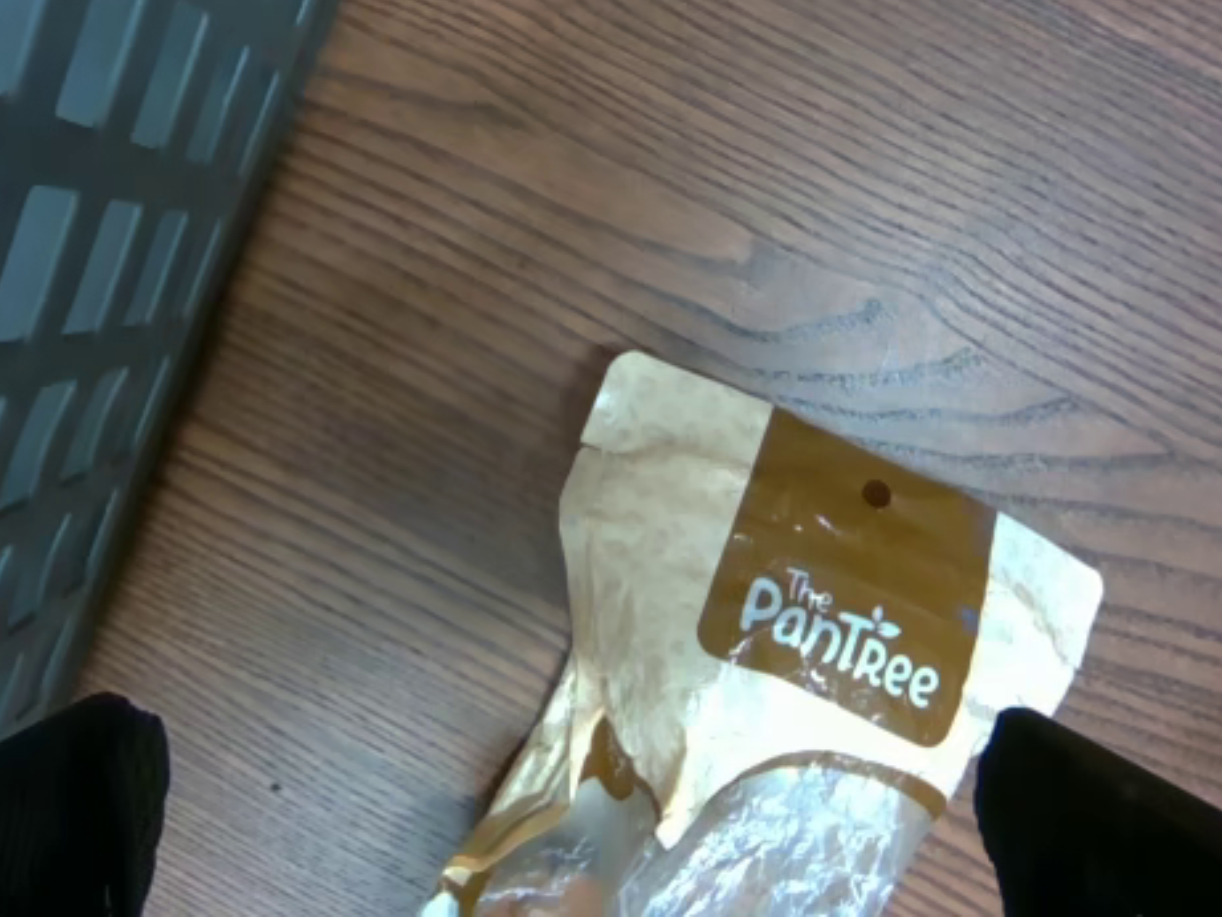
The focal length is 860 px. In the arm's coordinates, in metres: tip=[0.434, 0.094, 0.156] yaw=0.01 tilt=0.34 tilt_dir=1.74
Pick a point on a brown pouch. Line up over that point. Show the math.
Brown pouch: at (820, 610)
Going straight down, the gripper lands at: (586, 516)
Offset right in the picture ≈ 0.058 m
Offset up in the picture ≈ -0.020 m
Picture right, in the arm's axes = (cos(yaw), sin(yaw)) = (cos(0.01), sin(0.01)) = (1.000, 0.010)
Picture up, in the arm's axes = (-sin(yaw), cos(yaw)) = (-0.010, 1.000)
Move = offset right × picture right + offset up × picture up = 0.058 × (1.000, 0.010) + (-0.020) × (-0.010, 1.000) = (0.058, -0.019) m
Goal = tip + move = (0.434, 0.094) + (0.058, -0.019) = (0.492, 0.075) m
Length of the move = √(0.058² + (-0.019)²) = 0.061 m
Already lined up (within 0.02 m)? 0.061 ≥ 0.02, so no
